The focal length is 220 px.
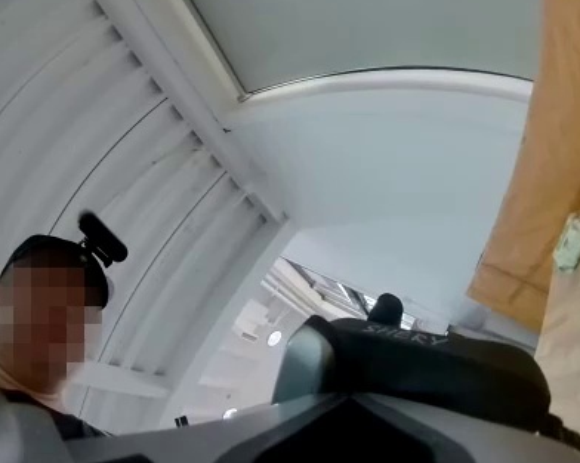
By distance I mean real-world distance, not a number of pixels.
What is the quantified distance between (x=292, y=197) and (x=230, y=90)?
35.83 inches

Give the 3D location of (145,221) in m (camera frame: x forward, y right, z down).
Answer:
(1.633, -1.079, -0.110)

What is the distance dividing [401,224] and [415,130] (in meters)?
0.597

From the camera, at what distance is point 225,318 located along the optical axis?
79.39 inches

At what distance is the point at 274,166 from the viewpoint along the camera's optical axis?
66.71 inches

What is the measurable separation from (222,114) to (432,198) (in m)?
1.419

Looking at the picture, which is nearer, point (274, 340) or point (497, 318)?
point (497, 318)

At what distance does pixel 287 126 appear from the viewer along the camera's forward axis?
1.244 metres

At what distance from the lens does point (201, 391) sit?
140.02 inches

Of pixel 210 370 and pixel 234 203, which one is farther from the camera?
pixel 210 370

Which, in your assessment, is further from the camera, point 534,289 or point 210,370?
point 210,370

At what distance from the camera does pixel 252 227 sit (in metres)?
2.328

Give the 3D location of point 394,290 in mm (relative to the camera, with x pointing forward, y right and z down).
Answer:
(1952, 1011, 562)

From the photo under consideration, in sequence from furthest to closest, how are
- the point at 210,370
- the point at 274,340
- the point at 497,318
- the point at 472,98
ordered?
1. the point at 274,340
2. the point at 210,370
3. the point at 497,318
4. the point at 472,98

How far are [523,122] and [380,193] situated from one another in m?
0.755

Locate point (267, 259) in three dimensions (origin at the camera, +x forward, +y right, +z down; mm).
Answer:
(2188, -226, 267)

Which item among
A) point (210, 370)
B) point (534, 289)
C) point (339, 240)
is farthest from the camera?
point (210, 370)

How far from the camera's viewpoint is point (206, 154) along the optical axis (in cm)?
183.0

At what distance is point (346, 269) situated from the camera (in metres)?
2.382

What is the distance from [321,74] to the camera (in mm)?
1000

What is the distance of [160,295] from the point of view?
5.957 ft

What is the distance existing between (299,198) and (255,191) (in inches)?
16.11

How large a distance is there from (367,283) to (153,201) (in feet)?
6.980
